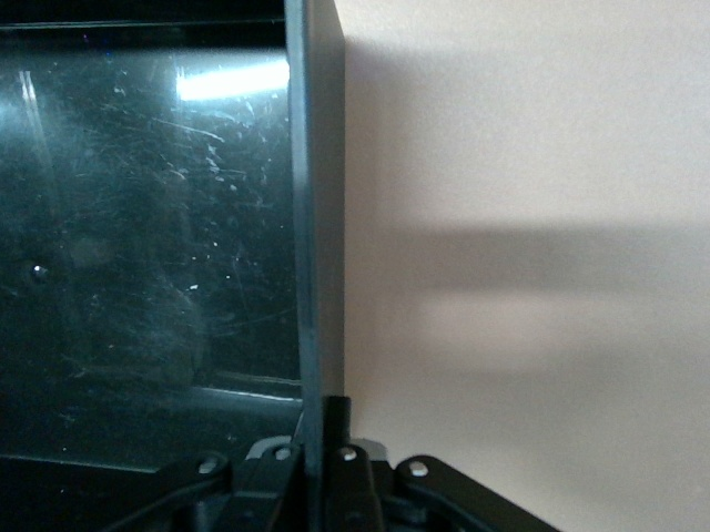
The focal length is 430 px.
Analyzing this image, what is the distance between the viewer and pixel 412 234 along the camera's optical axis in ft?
0.65

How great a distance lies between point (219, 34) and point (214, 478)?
15.8 centimetres

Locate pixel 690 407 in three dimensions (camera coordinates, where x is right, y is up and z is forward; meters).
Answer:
(0.151, -0.063, 0.193)

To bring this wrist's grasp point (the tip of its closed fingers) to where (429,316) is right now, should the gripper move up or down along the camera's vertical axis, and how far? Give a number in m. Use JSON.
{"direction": "up", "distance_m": 0.037}

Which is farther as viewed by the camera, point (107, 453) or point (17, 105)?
point (107, 453)

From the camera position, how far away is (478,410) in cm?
21.0

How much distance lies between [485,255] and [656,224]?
7.2 centimetres

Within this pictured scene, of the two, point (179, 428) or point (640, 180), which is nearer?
point (640, 180)

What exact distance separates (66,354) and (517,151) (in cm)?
23.8

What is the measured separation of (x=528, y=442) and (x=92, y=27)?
0.875 ft

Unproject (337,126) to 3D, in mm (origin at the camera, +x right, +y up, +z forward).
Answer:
(-7, 50, 152)

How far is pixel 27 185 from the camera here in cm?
19.4

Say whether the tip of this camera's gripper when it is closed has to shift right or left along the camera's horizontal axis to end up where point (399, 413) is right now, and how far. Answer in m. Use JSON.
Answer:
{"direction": "right", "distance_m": 0.032}

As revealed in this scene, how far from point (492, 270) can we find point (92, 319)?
0.634ft

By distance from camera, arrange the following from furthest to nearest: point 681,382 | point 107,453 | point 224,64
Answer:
point 107,453, point 681,382, point 224,64

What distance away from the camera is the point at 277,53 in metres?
0.17

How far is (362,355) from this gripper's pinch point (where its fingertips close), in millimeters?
55

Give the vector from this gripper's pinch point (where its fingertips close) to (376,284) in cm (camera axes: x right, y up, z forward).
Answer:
(2.0, 5.2, 4.2)

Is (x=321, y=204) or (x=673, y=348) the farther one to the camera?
(x=673, y=348)

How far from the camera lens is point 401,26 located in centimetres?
18.3

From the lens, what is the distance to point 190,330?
204 millimetres

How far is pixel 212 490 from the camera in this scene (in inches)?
4.10

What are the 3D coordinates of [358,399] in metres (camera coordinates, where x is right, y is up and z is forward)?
(0.001, -0.068, 0.220)

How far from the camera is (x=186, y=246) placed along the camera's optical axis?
0.637 feet

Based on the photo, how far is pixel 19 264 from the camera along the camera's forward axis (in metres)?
0.20

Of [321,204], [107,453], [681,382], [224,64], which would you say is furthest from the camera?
[107,453]

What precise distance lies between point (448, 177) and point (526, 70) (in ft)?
0.18
